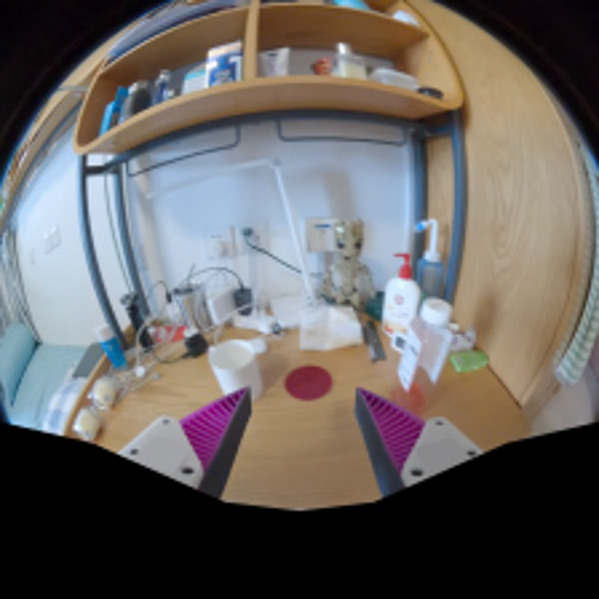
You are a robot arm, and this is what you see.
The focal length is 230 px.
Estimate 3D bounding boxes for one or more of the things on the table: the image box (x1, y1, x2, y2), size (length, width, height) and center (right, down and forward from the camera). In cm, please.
- white mug: [209, 340, 262, 401]; [8.0, 7.9, 8.8]; [-10.7, 12.6, 37.6] cm

